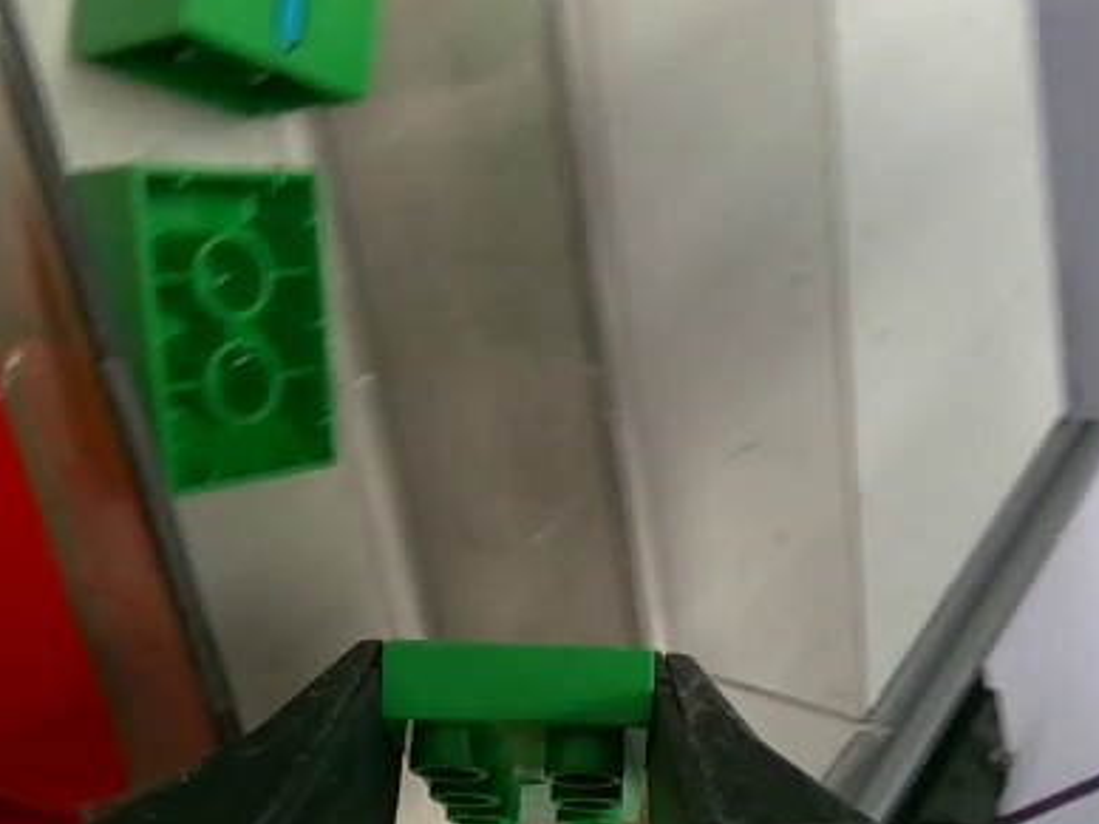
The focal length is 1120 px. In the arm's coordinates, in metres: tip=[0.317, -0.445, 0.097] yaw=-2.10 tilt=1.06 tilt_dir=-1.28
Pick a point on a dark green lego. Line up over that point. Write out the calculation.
Dark green lego: at (236, 7)
Where the gripper would land: (204, 589)
Gap right in the picture: about -0.011 m, ignoring height (the point only appears right of the landing spot because of the viewpoint)
Gap up in the picture: about 0.088 m
Picture right, in the arm's axes = (cos(yaw), sin(yaw)) = (cos(-2.10), sin(-2.10)) = (-0.505, -0.863)
Picture up, in the arm's axes = (-sin(yaw), cos(yaw)) = (0.863, -0.505)
Move = gap right * picture right + gap up * picture up = -0.011 * (-0.505, -0.863) + 0.088 * (0.863, -0.505) = (0.081, -0.035) m
Goal = tip + move = (0.317, -0.445) + (0.081, -0.035) = (0.398, -0.480) m
Length of the move = sqrt(0.081^2 + (-0.035)^2) = 0.088 m
Already lined up (within 0.02 m)? 0.088 >= 0.02, so no
